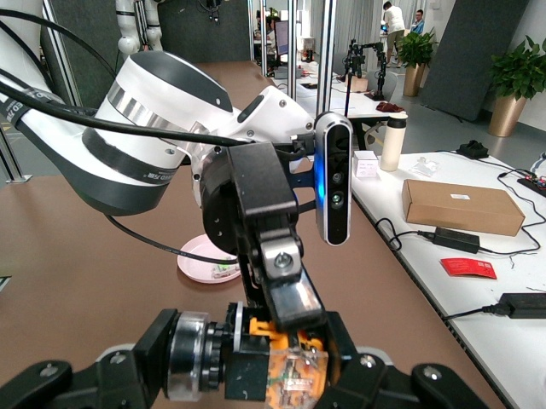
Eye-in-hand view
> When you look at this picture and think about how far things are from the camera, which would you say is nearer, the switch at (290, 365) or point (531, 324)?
the switch at (290, 365)
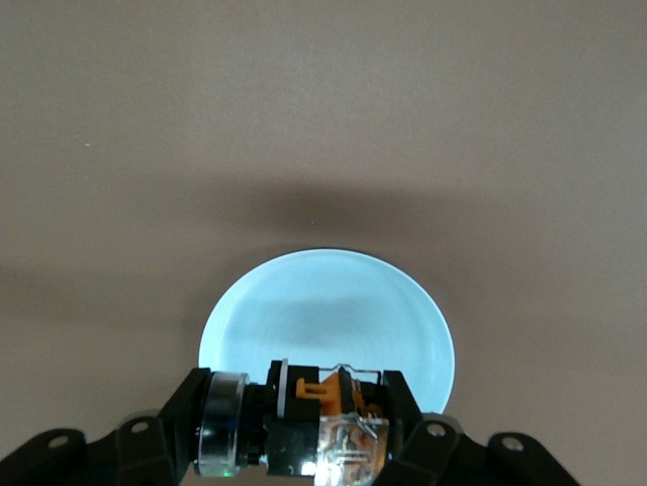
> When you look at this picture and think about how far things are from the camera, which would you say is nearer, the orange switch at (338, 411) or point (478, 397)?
the orange switch at (338, 411)
